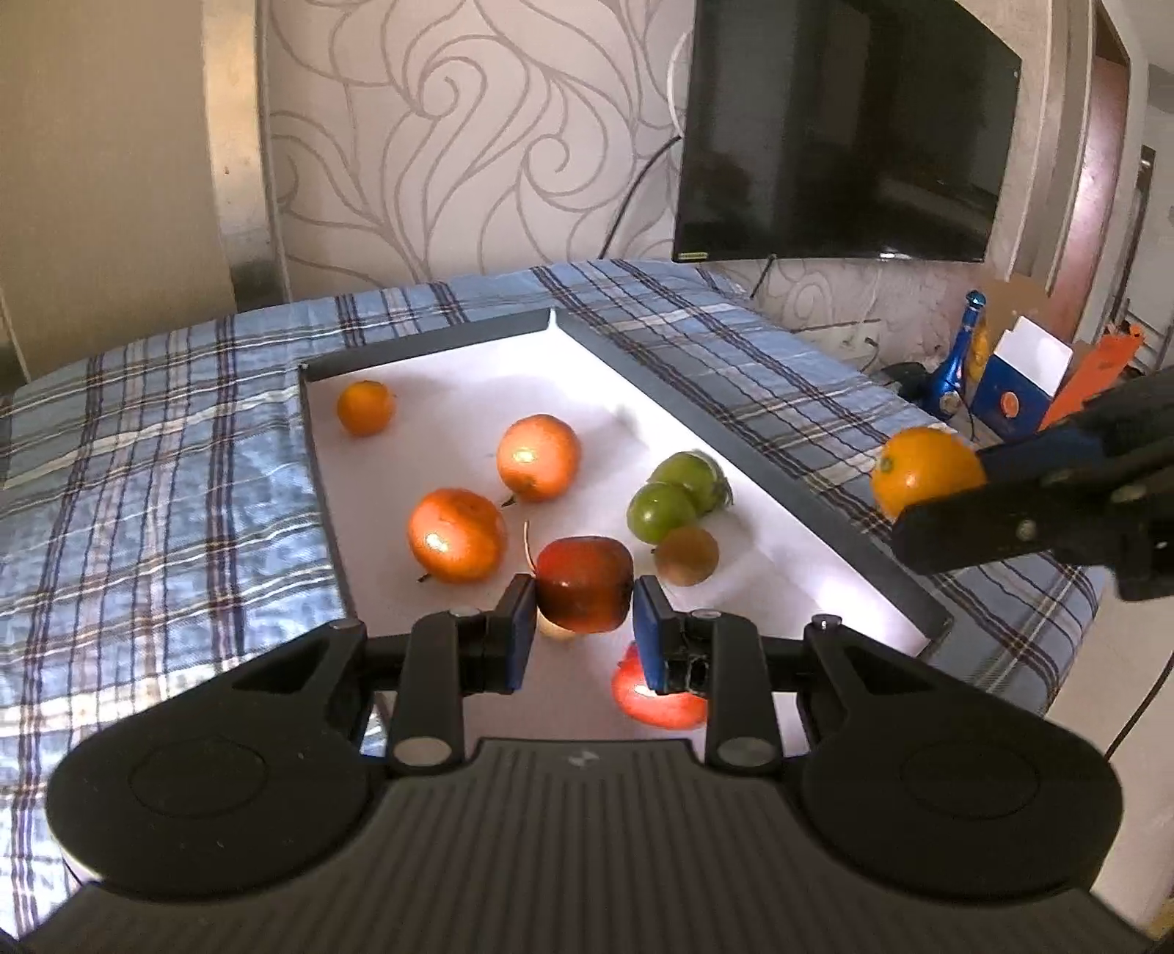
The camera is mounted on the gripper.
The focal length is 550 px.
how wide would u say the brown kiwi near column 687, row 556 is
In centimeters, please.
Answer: 2.7 cm.
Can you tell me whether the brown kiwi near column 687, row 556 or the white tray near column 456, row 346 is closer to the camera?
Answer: The brown kiwi.
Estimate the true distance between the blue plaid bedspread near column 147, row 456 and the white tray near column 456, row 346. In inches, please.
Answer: 9.1 in.
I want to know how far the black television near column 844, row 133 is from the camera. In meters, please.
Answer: 0.629 m.
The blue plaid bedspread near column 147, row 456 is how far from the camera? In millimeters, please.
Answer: 282 mm.
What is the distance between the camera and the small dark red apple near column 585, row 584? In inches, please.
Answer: 5.9 in.
